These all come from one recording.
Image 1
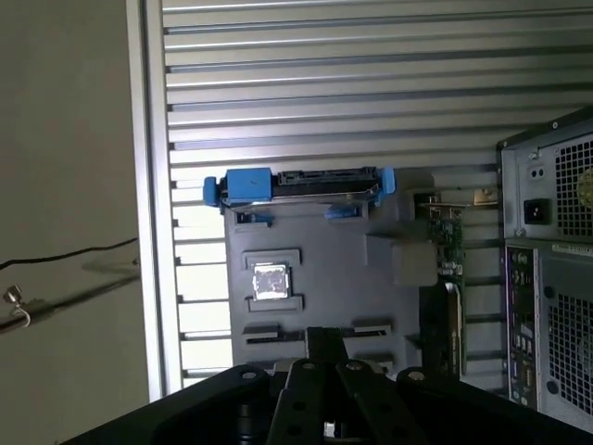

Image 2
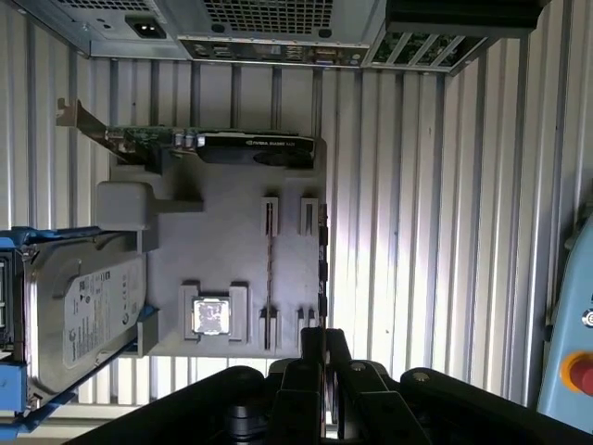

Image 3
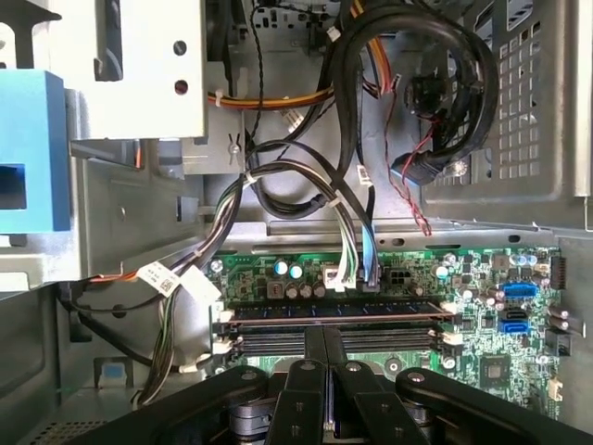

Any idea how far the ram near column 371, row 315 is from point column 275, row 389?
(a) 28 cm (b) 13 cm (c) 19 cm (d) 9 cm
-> b
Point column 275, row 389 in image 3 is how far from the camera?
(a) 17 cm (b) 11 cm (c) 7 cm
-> b
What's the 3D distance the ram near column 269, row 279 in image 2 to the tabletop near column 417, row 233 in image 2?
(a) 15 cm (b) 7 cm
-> a
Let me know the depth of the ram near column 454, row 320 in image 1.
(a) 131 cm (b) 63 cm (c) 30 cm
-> c
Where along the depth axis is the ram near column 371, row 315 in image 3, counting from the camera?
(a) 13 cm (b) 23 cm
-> b
